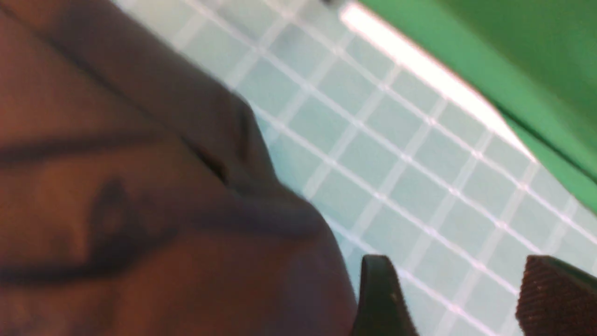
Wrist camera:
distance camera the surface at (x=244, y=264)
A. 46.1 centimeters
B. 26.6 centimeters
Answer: B. 26.6 centimeters
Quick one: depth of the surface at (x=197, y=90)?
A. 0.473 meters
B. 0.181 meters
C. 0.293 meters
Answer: C. 0.293 meters
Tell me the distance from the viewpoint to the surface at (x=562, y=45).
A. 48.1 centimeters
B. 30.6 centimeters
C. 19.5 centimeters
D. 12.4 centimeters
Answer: B. 30.6 centimeters
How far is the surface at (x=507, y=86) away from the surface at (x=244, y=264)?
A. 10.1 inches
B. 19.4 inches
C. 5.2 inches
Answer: A. 10.1 inches
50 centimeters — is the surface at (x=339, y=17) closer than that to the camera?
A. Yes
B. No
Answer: A. Yes
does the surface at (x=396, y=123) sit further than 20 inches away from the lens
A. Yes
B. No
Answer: B. No
